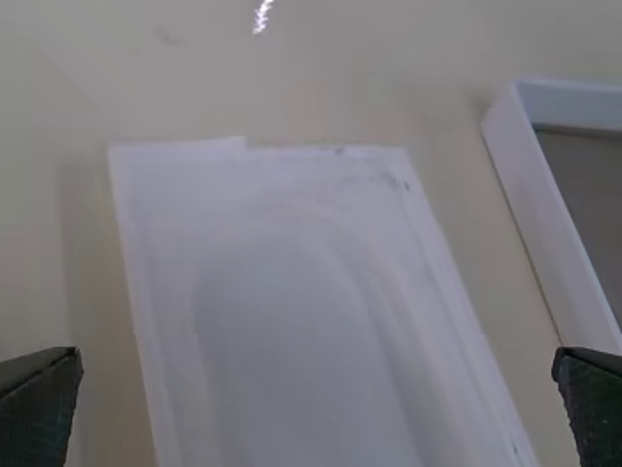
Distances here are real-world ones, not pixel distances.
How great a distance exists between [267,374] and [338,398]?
0.062ft

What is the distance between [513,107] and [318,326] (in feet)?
0.350

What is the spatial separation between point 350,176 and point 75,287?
0.302 feet

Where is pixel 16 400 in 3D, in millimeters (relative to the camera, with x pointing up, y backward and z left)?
(-19, -74, 33)

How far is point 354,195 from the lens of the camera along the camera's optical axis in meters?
0.216

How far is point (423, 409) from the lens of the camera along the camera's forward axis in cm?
17.7

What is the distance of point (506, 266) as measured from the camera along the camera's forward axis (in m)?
0.216

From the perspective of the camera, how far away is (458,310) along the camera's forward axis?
7.87 inches

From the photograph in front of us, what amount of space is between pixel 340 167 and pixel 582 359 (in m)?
0.134

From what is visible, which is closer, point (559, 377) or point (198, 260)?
point (559, 377)

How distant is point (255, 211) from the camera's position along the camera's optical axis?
203 mm

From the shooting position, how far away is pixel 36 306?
16.6 centimetres

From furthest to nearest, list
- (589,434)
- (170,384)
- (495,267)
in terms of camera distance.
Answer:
(495,267)
(170,384)
(589,434)

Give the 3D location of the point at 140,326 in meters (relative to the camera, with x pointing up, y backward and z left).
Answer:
(-0.023, -0.170, 0.042)

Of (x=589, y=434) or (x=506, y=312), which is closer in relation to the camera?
(x=589, y=434)

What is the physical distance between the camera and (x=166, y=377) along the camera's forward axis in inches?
6.41

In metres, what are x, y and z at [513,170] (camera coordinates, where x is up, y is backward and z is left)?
(0.020, -0.235, -0.065)

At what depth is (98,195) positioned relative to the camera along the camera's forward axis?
0.192m

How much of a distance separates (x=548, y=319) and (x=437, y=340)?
3.9 cm

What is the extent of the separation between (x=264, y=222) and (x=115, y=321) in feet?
0.176

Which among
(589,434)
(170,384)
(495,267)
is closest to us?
(589,434)

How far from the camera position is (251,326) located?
0.179m
